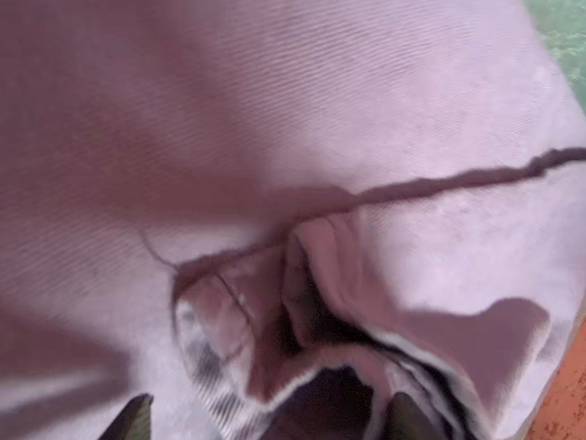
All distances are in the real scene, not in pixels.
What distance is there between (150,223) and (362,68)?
7.2 cm

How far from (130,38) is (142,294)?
0.189 ft

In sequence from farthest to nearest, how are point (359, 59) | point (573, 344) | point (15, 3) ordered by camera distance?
point (573, 344) → point (359, 59) → point (15, 3)

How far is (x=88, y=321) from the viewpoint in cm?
9.1

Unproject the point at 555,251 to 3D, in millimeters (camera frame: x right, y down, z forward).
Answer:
(173, 18, 268)

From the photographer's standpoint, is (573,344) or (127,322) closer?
(127,322)

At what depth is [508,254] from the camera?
218 millimetres

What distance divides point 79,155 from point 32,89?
0.014 metres

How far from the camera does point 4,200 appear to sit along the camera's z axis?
0.071 m

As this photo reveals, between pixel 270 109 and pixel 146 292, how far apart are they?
0.055m

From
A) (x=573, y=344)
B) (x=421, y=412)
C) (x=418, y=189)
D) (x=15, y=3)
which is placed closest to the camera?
(x=15, y=3)

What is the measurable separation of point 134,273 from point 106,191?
0.071 ft

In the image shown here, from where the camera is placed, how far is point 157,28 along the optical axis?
7.7 centimetres

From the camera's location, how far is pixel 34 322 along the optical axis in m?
0.083

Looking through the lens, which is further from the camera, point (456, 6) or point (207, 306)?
point (456, 6)

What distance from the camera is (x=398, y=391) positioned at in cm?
10.8

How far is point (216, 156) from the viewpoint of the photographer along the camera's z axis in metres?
0.096

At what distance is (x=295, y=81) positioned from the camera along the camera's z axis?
0.331ft

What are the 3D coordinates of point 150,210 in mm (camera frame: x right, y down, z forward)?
(-35, -2, 91)

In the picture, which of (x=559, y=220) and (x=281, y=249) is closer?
(x=281, y=249)

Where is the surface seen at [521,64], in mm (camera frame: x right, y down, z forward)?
(98, -64, 170)

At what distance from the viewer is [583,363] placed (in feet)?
1.899

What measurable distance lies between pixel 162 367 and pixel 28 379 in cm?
3.3
